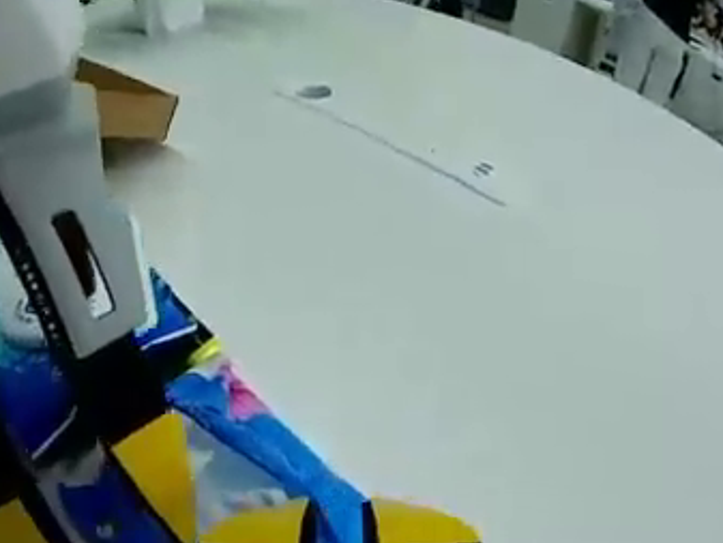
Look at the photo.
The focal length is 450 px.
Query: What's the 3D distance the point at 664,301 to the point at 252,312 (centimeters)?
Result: 30.0 cm
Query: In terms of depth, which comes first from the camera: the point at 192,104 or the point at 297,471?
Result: The point at 297,471
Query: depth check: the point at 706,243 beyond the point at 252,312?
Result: Yes
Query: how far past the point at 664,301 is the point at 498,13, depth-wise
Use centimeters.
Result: 352.6 cm
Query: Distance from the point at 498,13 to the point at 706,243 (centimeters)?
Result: 440.5 cm
